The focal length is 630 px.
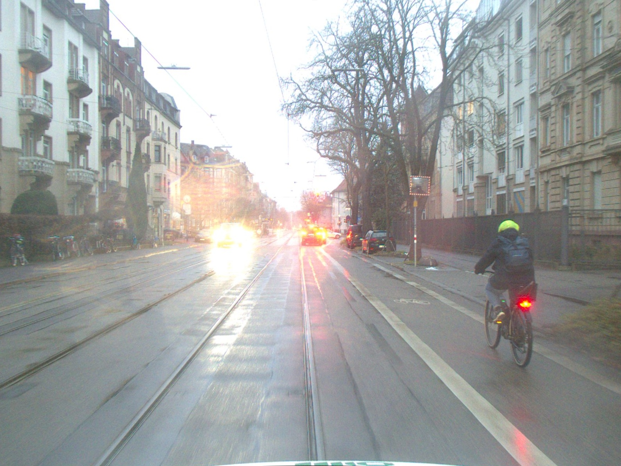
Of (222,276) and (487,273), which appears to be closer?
(487,273)

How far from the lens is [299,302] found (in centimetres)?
1269

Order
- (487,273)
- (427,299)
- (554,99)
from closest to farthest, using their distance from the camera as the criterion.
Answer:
(487,273)
(427,299)
(554,99)

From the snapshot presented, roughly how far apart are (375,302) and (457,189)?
4828cm

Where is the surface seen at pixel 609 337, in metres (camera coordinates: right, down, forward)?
(3.74, 1.25, 7.83)

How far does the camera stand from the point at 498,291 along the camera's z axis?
24.7 ft

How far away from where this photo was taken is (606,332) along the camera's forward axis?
8.14 meters

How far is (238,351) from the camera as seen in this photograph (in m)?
7.82

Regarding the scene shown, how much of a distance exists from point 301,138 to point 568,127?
18.9 m

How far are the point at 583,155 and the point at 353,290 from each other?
22405 millimetres

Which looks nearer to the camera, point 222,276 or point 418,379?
point 418,379

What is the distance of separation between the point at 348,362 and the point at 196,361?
1.78m

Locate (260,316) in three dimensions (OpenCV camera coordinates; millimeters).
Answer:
(-867, 1375, 10838)

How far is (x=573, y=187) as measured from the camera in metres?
33.9

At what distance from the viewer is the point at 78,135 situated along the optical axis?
4525 cm

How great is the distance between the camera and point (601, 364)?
7.67m

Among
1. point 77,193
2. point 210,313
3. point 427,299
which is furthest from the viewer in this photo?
point 77,193

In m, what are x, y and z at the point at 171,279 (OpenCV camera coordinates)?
(-4.08, 1.29, 18.44)

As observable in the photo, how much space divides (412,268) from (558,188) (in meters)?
16.3

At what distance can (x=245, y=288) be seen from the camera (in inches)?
623

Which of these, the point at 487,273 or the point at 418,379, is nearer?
the point at 418,379

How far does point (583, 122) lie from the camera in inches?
1296

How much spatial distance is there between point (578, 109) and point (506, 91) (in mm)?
12538
